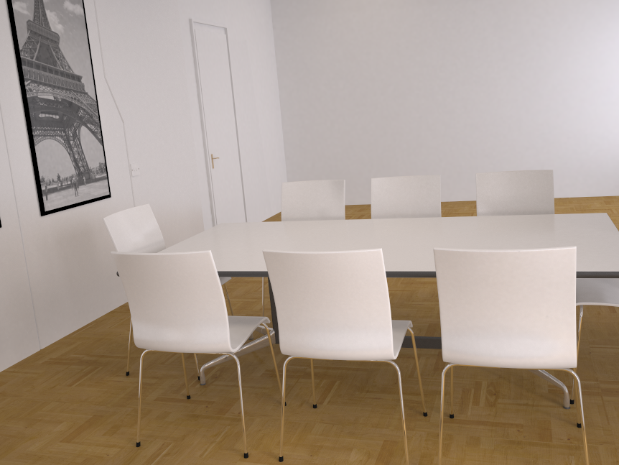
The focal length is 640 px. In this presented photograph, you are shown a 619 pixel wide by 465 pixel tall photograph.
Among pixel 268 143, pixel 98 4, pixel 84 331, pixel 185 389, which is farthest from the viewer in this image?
pixel 268 143

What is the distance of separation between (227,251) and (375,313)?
1.22 m

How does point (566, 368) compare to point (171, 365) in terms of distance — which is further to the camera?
point (171, 365)

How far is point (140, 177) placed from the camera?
215 inches

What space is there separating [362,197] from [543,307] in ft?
22.2

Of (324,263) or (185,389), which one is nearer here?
(324,263)

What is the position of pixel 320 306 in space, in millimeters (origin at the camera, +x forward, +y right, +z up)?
(2510, 44, -290)

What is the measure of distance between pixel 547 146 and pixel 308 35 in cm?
352

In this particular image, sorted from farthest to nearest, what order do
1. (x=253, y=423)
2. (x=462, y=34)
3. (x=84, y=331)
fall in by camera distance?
1. (x=462, y=34)
2. (x=84, y=331)
3. (x=253, y=423)

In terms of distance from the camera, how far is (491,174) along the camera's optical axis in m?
4.14

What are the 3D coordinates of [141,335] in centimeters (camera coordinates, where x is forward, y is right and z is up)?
(284, -74, -45)

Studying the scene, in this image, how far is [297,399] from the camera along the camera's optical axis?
10.7 feet

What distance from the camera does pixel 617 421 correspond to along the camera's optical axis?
2.79 metres

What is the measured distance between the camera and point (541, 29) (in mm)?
7800

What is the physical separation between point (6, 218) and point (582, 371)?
11.5 ft

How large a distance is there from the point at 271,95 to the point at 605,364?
6335 millimetres

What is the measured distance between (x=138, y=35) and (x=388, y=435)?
4.10m

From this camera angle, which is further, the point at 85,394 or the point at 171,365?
the point at 171,365

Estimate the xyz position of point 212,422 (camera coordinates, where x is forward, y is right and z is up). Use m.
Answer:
(3.10, -0.47, -0.92)

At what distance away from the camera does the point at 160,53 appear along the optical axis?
5.78 metres

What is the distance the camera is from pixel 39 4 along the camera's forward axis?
4298 mm

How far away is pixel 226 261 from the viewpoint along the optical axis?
10.6ft

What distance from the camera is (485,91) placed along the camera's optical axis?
26.8 ft
